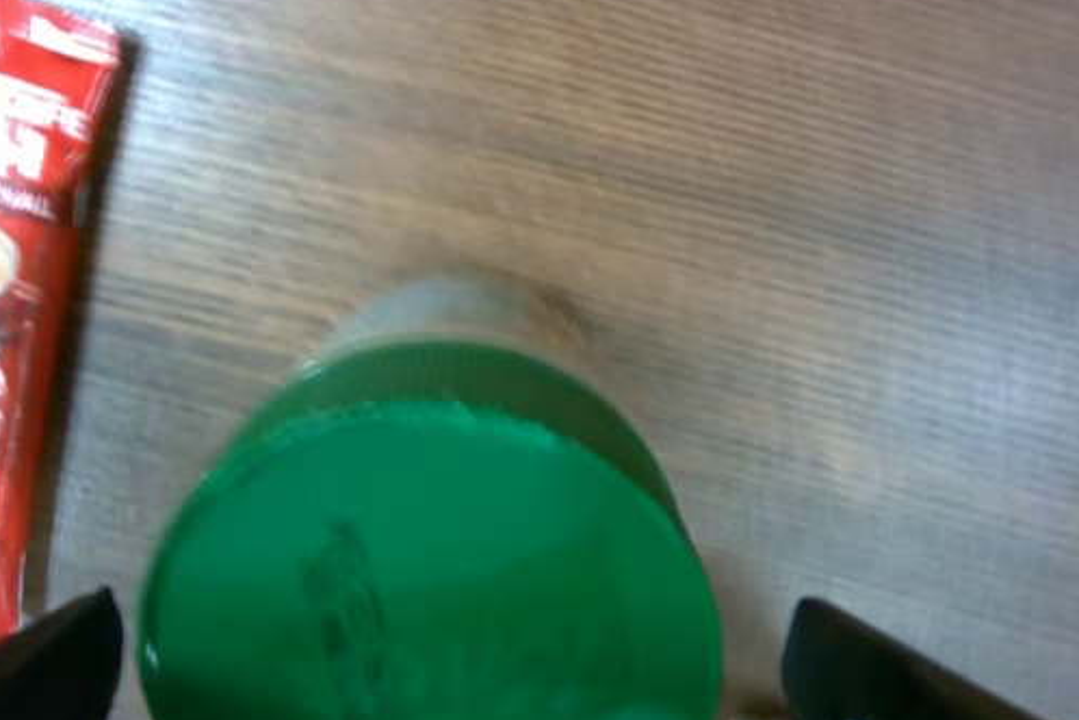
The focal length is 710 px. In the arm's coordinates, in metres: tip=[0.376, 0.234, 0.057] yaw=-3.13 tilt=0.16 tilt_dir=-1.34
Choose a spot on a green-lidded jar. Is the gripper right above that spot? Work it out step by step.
Green-lidded jar: pixel (427, 603)
Spot straight below the gripper: (450, 631)
Gap right in the image ≈ -0.001 m
Gap up in the image ≈ 0.016 m
Image right, in the arm's axes = (cos(yaw), sin(yaw)) = (cos(-3.13), sin(-3.13)) = (-1.000, -0.012)
Image up, in the arm's axes = (-sin(yaw), cos(yaw)) = (0.012, -1.000)
Move = gap right × image right + gap up × image up = -0.001 × (-1.000, -0.012) + 0.016 × (0.012, -1.000) = (0.001, -0.016) m
Goal = tip + move = (0.376, 0.234) + (0.001, -0.016) = (0.377, 0.218) m
Distance to move = √(0.001² + (-0.016)²) = 0.016 m
Lined up (within 0.02 m)? 0.016 < 0.02, so yes
